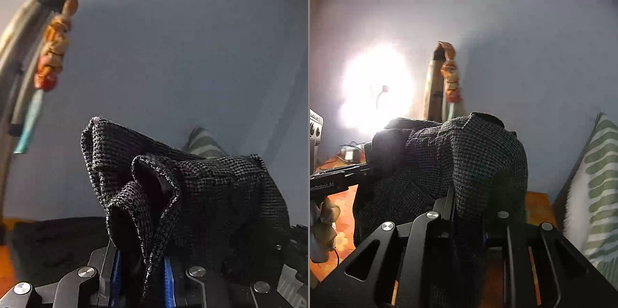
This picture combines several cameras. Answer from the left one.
range to the surface at (243, 142)	103.7cm
excess range of the surface at (263, 115) relative to the surface at (120, 256)	95.5cm
camera-to-surface at (108, 281) distance	7.1cm
